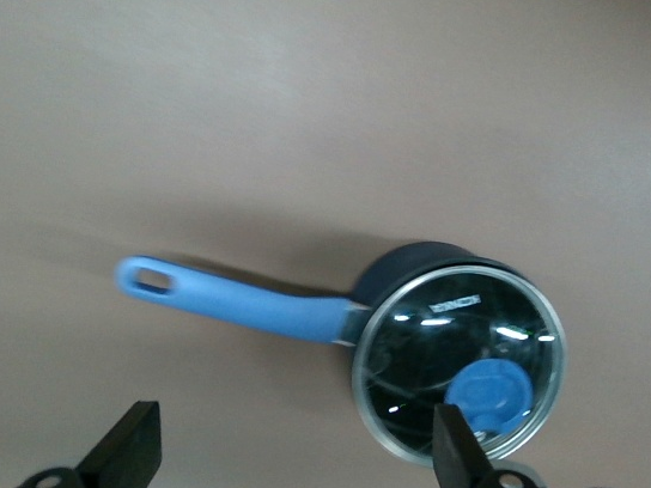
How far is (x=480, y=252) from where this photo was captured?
451 mm

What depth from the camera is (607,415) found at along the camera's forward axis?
51.8 cm

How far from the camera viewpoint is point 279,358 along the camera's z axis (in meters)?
0.449

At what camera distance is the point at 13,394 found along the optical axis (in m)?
0.418

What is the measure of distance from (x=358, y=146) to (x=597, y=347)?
34.3 centimetres

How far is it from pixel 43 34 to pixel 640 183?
55.0cm

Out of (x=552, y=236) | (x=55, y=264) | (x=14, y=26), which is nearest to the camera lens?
(x=14, y=26)

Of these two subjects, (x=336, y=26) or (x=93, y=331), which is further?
(x=93, y=331)

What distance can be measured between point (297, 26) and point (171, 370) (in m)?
0.326

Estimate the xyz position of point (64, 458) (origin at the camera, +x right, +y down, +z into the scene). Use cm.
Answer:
(-24.6, 20.2, 43.6)

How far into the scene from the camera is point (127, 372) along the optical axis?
43.0 cm

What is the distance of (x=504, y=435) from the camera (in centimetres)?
37.4

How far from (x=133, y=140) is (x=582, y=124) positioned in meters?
0.405

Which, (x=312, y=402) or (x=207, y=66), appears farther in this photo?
(x=312, y=402)

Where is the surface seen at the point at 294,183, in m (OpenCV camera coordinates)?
(-0.027, -0.053, 0.409)

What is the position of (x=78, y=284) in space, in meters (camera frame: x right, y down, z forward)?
(-0.216, 0.035, 0.406)

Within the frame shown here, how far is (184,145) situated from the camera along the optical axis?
1.274 feet

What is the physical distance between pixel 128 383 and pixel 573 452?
1.588 ft

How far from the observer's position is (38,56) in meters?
0.357

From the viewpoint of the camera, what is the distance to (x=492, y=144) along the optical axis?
424mm

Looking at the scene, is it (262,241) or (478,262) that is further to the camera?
(262,241)

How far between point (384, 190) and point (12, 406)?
1.280 ft

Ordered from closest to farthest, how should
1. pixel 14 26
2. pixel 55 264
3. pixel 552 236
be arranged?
pixel 14 26 < pixel 55 264 < pixel 552 236
